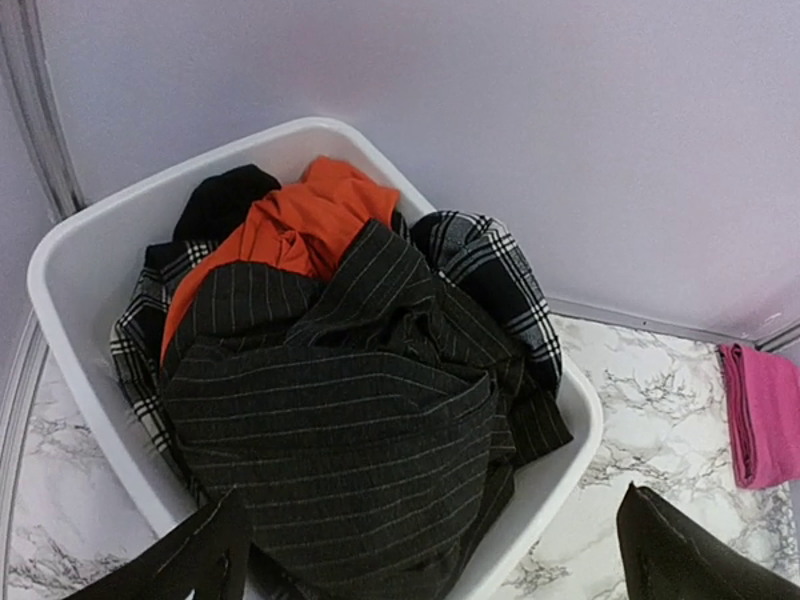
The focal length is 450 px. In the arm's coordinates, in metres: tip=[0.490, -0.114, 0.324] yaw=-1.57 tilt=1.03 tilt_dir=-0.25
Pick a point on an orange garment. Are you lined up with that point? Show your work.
Orange garment: at (304, 226)
Spot straight below the gripper: (333, 528)
Offset right in the image ≈ -0.034 m
Offset up in the image ≈ 0.201 m
Image right, in the arm's axes = (cos(yaw), sin(yaw)) = (cos(-1.57), sin(-1.57)) = (0.001, -1.000)
Image up, in the arm's axes = (-sin(yaw), cos(yaw)) = (1.000, 0.001)
Move = offset right × image right + offset up × image up = -0.034 × (0.001, -1.000) + 0.201 × (1.000, 0.001) = (0.201, 0.034) m
Goal = tip + move = (0.490, -0.114) + (0.201, 0.034) = (0.691, -0.080) m
Distance to move = √(0.201² + 0.034²) = 0.204 m
Lined up (within 0.02 m)? 0.204 ≥ 0.02, so no
